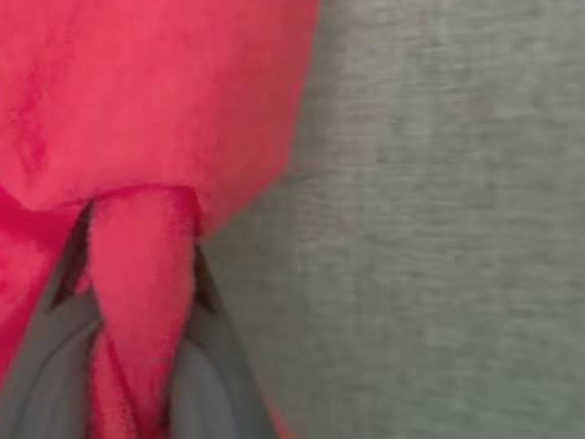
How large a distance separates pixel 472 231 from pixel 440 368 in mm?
22

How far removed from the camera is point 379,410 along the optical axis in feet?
0.352

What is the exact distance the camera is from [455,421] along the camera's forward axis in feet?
0.343

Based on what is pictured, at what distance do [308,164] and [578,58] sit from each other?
4.6cm

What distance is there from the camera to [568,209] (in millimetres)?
104

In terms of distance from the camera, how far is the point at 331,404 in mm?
109

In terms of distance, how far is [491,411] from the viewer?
10.4 centimetres

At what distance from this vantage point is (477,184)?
0.353 feet

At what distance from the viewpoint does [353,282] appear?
4.34 inches

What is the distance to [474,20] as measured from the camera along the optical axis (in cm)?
11.1

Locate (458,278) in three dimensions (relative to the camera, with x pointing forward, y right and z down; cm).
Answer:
(10.6, 2.5, 0.9)

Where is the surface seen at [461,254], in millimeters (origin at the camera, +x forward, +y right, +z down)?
(107, 26, 5)

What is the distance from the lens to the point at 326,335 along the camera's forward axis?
0.110 m

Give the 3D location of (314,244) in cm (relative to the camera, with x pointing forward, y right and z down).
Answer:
(11.3, 0.3, 0.4)
